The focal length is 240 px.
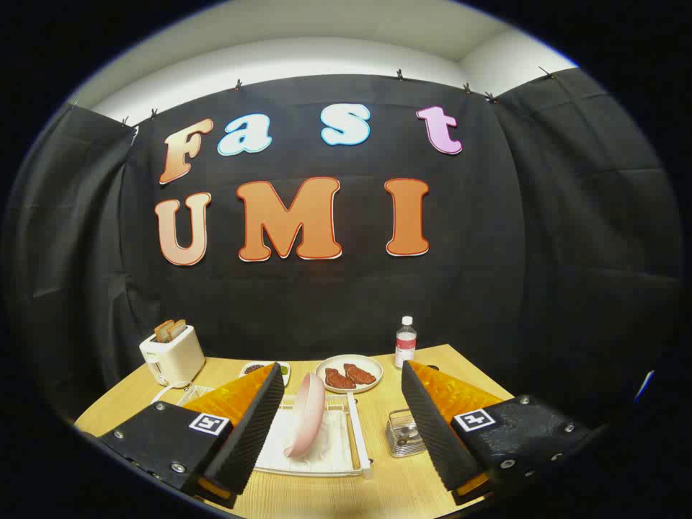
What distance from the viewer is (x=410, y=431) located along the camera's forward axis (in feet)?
1.039

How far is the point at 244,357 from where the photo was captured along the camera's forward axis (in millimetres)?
763

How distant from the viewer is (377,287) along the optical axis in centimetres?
77.4

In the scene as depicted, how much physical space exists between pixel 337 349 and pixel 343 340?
48 millimetres

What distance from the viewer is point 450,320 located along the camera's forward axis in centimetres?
80.2

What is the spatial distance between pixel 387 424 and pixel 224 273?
0.710 meters

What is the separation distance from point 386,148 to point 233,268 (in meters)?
0.715

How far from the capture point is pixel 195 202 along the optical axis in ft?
2.323

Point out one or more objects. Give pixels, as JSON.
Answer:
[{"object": "dish rack", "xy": [344, 461]}, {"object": "upright plate", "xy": [308, 414]}, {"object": "table", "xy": [275, 497]}]

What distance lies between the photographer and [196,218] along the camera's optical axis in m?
0.713

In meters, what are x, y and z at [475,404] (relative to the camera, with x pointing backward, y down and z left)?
(-0.076, 0.075, -0.061)

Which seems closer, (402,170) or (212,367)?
(212,367)

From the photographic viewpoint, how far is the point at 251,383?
0.107 metres

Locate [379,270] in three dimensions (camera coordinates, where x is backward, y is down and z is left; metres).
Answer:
(-0.771, 0.042, -0.110)

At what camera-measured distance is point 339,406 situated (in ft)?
1.445

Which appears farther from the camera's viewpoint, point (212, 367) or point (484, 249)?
point (484, 249)

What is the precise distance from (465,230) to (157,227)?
3.864ft
